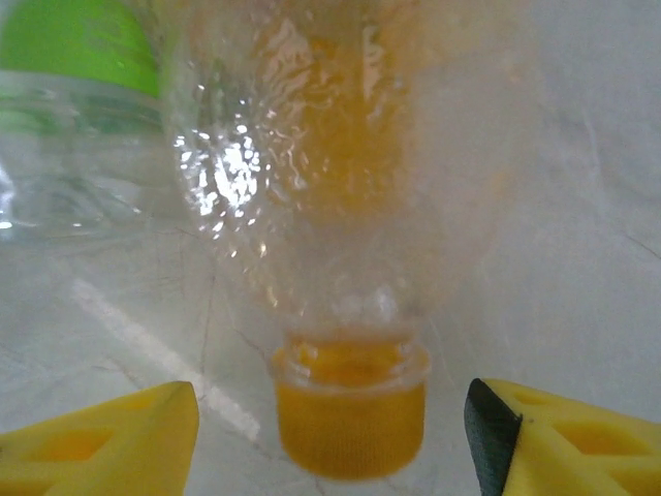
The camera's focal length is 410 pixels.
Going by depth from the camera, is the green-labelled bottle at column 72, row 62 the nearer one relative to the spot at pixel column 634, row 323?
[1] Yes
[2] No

[1] Yes

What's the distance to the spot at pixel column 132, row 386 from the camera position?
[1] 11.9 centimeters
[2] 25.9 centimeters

[1] 11.9 centimeters

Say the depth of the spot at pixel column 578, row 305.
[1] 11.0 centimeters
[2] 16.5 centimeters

[1] 11.0 centimeters

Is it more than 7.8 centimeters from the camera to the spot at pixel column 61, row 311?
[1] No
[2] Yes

[2] Yes

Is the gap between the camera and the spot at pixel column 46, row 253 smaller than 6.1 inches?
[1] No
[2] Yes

[2] Yes

